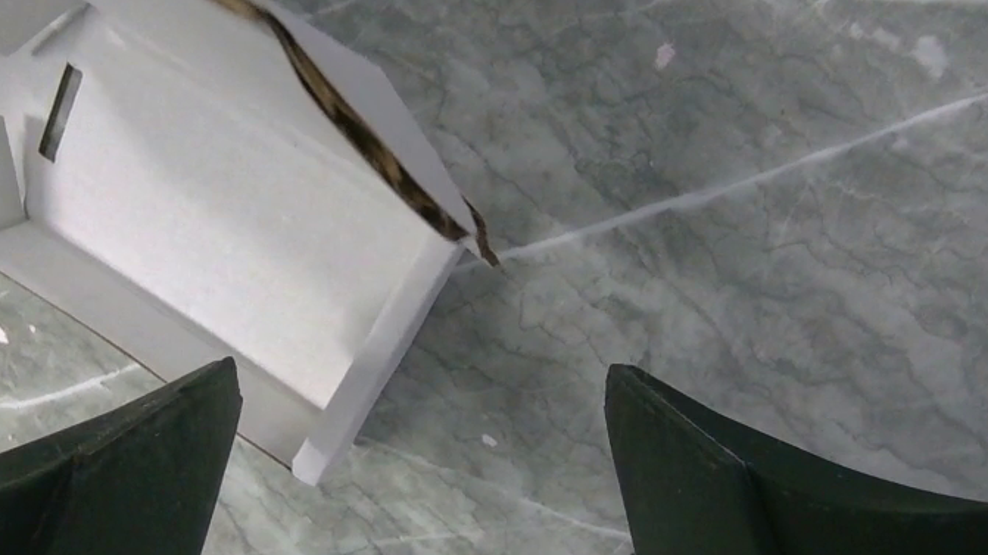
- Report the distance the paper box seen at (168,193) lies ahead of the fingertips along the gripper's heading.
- 6.0 centimetres.
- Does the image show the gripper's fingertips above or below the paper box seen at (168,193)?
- Below.
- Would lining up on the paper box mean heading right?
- No.
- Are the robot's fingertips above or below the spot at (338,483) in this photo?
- Above.
